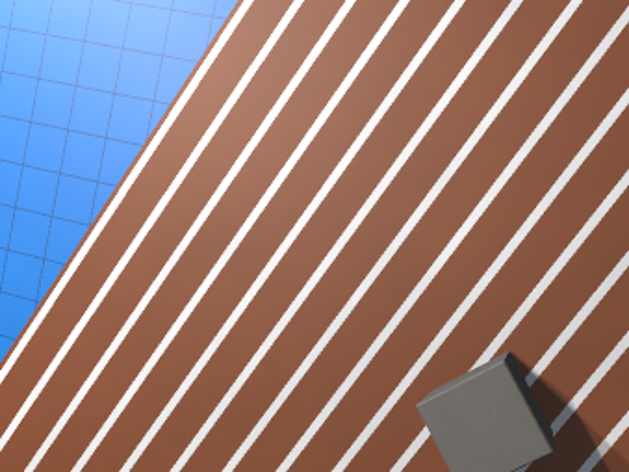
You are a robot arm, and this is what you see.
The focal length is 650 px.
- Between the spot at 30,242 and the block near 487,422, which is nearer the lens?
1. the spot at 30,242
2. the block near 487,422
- 2. the block near 487,422
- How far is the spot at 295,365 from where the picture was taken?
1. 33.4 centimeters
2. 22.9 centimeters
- 2. 22.9 centimeters
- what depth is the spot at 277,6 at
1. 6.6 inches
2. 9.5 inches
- 2. 9.5 inches
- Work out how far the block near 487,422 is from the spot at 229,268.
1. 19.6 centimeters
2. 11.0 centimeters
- 2. 11.0 centimeters
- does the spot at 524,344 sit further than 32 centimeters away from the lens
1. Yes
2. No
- 2. No
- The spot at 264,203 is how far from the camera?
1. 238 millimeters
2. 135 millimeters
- 1. 238 millimeters
